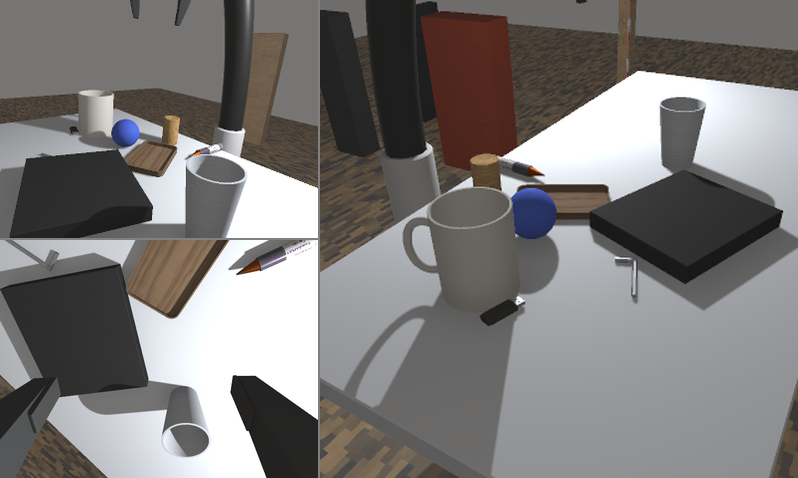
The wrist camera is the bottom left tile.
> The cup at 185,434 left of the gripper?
no
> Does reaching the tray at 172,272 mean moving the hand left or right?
right
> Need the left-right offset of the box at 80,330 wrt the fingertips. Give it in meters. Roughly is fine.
0.11 left
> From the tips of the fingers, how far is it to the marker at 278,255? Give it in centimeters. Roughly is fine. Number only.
30
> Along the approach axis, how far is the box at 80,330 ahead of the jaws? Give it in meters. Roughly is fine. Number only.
0.26
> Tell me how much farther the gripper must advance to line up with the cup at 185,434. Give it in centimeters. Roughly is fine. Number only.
22
